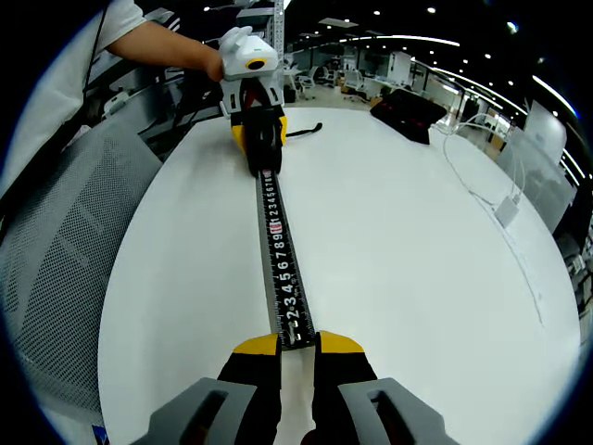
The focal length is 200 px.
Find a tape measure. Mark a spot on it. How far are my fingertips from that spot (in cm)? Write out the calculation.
Where the fingertips would meet: at (305, 325), depth ≈ 12.5 cm
Tape measure: at (284, 291), depth ≈ 14.1 cm
Forward = object depth - fingertip depth = 14.1 - 12.5 = 1.6 cm
Right of the fingertips ≈ -1.5 cm
Down from the fingertips ≈ -2.0 cm
Distance = √(forward² + right² + down²) = √(1.6² + (-1.5)² + (-2.0)²) = 3.0 cm
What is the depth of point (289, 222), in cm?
19.8
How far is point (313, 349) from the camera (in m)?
0.118
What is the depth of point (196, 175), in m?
0.263
